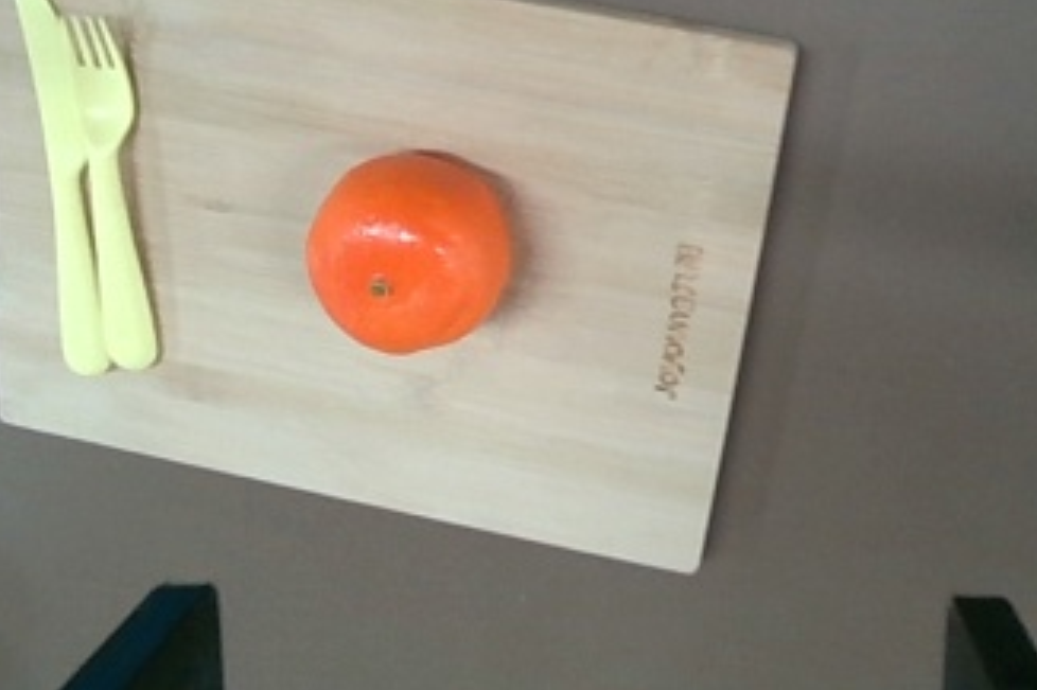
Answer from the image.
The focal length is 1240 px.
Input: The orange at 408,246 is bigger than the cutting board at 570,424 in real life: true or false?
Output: false
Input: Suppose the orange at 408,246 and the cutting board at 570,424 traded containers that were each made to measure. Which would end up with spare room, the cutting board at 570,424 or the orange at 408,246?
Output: the orange
